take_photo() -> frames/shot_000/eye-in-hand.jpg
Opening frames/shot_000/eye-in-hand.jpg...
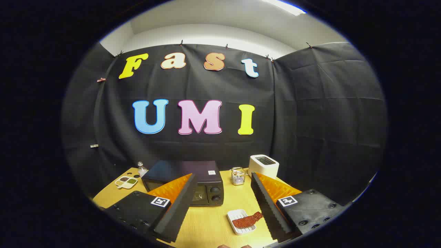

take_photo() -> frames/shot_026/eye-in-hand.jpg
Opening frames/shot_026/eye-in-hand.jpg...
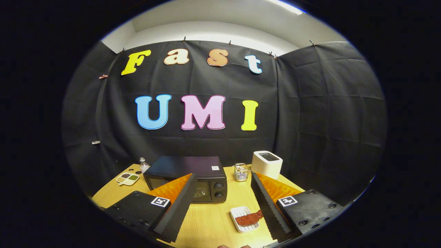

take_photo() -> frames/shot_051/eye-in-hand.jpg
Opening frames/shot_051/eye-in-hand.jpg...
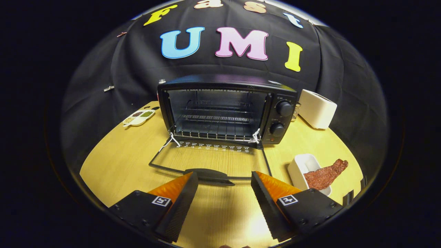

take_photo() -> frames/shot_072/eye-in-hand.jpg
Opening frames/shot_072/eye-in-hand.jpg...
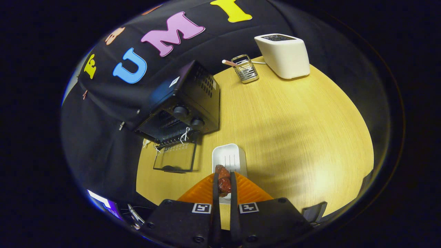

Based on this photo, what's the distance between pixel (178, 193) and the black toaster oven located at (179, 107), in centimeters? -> 32.4
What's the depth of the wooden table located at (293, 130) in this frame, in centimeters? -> 22.7
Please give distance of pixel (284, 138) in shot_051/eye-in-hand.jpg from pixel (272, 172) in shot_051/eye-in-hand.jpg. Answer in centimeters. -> 16.8
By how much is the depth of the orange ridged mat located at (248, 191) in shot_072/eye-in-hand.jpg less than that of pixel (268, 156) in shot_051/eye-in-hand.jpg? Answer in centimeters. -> 18.9
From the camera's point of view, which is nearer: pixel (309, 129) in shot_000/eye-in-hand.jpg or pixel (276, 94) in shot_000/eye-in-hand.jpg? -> pixel (309, 129) in shot_000/eye-in-hand.jpg
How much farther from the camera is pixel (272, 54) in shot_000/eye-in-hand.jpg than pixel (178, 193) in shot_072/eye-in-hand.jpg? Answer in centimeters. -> 78.2
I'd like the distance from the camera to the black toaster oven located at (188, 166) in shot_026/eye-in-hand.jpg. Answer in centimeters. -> 43.4
